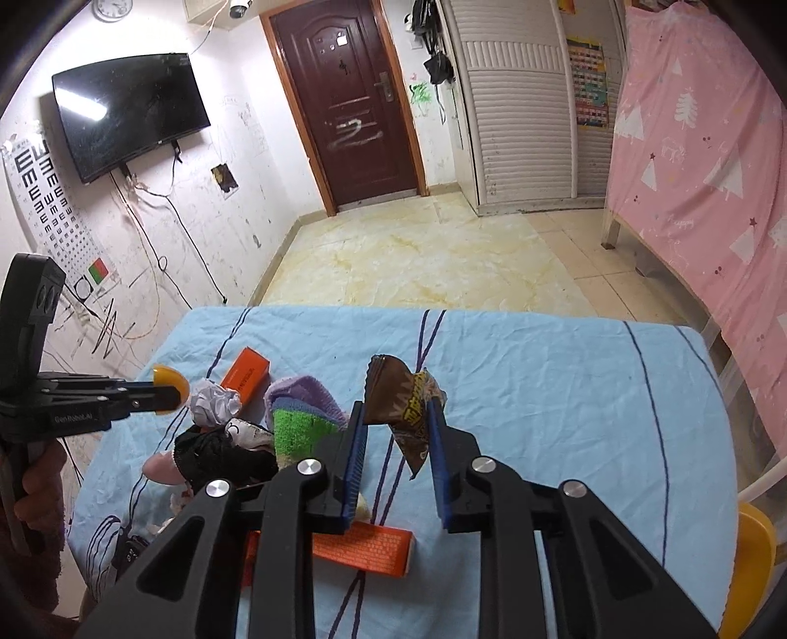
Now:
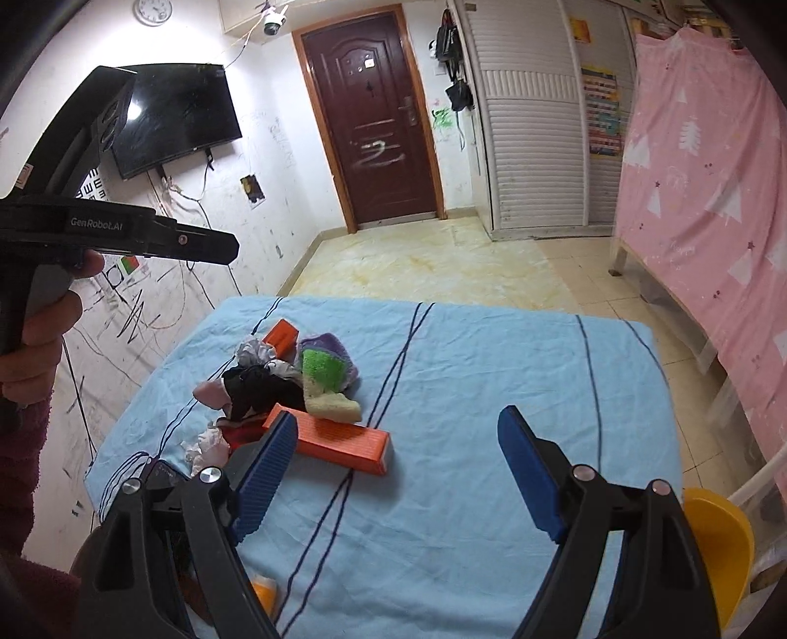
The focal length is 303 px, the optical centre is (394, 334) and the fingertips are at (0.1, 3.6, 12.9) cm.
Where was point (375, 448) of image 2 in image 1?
[395, 558]
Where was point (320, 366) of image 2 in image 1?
[299, 436]
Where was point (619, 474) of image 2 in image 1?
[682, 532]
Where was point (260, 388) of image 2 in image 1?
[221, 466]
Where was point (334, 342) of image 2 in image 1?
[316, 389]
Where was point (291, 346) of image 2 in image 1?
[261, 387]
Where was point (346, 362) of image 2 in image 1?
[335, 421]
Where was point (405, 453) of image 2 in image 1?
[432, 544]
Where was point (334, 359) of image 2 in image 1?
[318, 420]
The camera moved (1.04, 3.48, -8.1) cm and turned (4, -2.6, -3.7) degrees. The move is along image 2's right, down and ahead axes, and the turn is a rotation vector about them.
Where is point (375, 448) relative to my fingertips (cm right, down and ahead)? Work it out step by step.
In image 1: (395, 558)
Lens distortion: too large to triangulate
Depth by eye ≈ 17.9 cm
Right of the camera ≈ -1.2 cm
Down from the camera ≈ 7.1 cm
From the fingertips = (right, down, depth) - fingertips = (-1.2, 7.1, 17.9) - (0.1, 3.6, 12.9) = (-1.3, 3.5, 5.0) cm
If I closed now, would that point be between the fingertips? no
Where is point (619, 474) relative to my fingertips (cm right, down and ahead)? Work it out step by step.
In image 1: (682, 532)
Lens distortion: too large to triangulate
Depth by eye ≈ 14.4 cm
Right of the camera ≈ 14.9 cm
Down from the camera ≈ 9.3 cm
From the fingertips = (right, down, depth) - fingertips = (14.9, 9.3, 14.4) - (0.1, 3.6, 12.9) = (14.8, 5.7, 1.5) cm
If I closed now, would that point be between the fingertips? no
